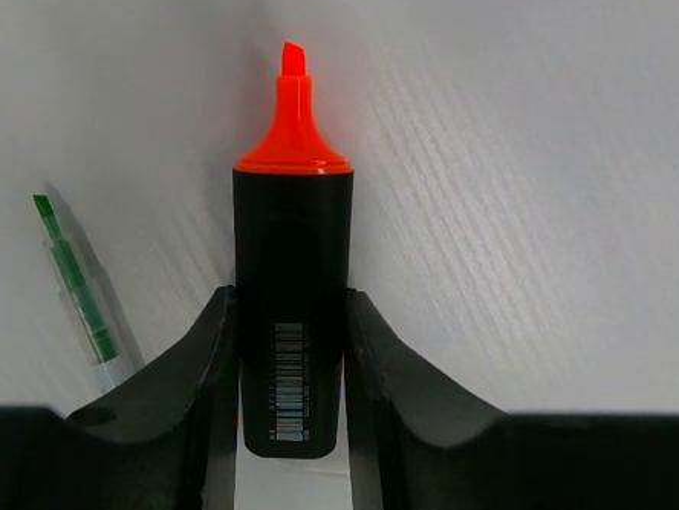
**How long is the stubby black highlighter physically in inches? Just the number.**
3.9

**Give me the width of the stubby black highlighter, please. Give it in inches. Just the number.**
1.0

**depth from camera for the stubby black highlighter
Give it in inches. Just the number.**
5.1

